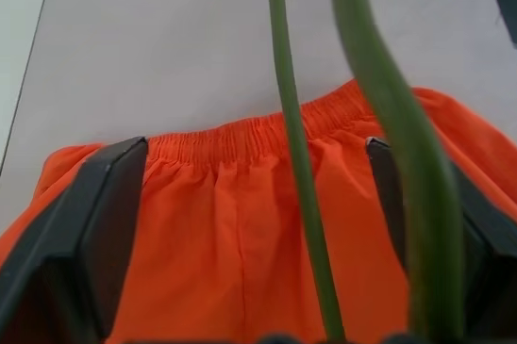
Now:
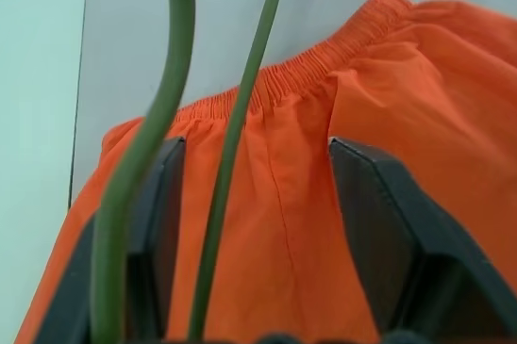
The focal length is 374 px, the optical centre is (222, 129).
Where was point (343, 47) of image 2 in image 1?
[331, 115]
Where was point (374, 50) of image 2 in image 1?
[361, 126]
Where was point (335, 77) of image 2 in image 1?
[319, 147]
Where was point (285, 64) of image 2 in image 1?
[268, 118]
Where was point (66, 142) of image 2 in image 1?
[2, 143]
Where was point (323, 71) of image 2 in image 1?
[306, 136]
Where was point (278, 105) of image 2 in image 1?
[255, 164]
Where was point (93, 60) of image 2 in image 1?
[50, 54]
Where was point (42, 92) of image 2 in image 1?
out of view
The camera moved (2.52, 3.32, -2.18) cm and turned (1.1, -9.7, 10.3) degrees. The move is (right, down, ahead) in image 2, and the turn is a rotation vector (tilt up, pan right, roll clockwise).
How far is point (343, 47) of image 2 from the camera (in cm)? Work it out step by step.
In image 1: (331, 115)
Lens distortion: small
Without the rotation = (331, 115) rotated by (-1.1, 9.7, -10.3) degrees = (399, 95)
Disparity in x = 399 − 343 = 56 px
Pixels from centre = 399 − 222 = 177 px
Depth = (focal length × move right − pixels from centre × move ahead) / disparity = (374 × 2.52 − 177 × (-2.18)) / 56 = (942.48 − (-385.86)) / 56 = 1328.34 / 56 = 23.7 cm
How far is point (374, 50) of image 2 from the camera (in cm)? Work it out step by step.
In image 1: (361, 126)
Lens distortion: small
Without the rotation = (361, 126) rotated by (-1.1, 9.7, -10.3) degrees = (436, 100)
Disparity in x = 436 − 374 = 62 px
Pixels from centre = 436 − 222 = 214 px
Depth = (focal length × move right − pixels from centre × move ahead) / disparity = (374 × 2.52 − 214 × (-2.18)) / 62 = (942.48 − (-466.52)) / 62 = 1409 / 62 = 22.7 cm
